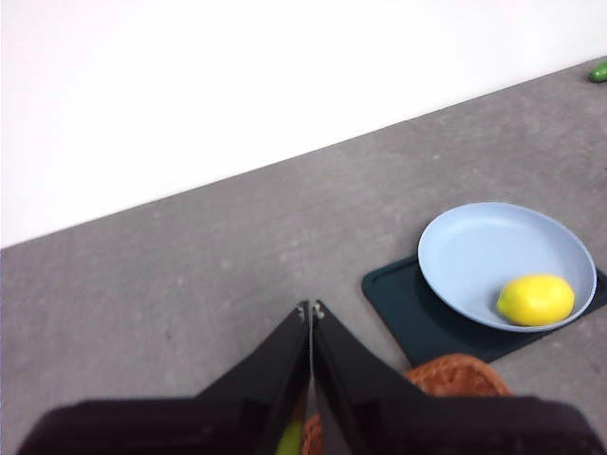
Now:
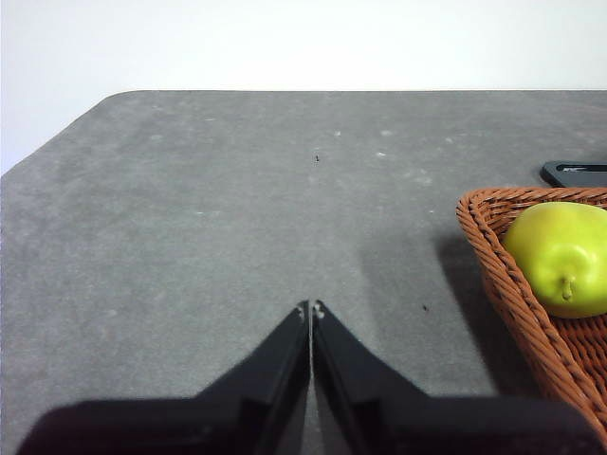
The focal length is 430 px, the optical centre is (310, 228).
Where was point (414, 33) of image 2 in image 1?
[222, 131]
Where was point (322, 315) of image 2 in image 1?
on the gripper
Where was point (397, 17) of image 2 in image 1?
[200, 123]
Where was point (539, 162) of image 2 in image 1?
[359, 270]
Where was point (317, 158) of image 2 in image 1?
[168, 337]
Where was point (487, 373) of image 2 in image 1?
out of view
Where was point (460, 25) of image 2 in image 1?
[262, 112]
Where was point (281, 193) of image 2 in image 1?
hidden
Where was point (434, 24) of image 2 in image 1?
[238, 118]
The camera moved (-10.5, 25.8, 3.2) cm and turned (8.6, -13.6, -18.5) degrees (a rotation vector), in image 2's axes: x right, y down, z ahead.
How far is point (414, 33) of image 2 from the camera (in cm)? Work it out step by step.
Match in image 1: (222, 131)
Lens distortion: small
With the camera's turn undone = (222, 131) rotated by (-8.6, 13.6, 18.5) degrees = (348, 191)
Parallax in y = 191 − 33 = 158 px
Pixels from centre = 191 − 228 = -37 px
Depth = (focal length × move down − pixels from centre × move ahead) / parallax = (430 × 25.8 − (-37) × 3.2) / 158 = (11094 − (-118.4)) / 158 = 11212.4 / 158 = 71.0 cm
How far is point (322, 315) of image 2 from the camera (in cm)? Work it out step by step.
Match in image 1: it moves with the camera, so can't triangulate
Depth ≈ 11.9 cm
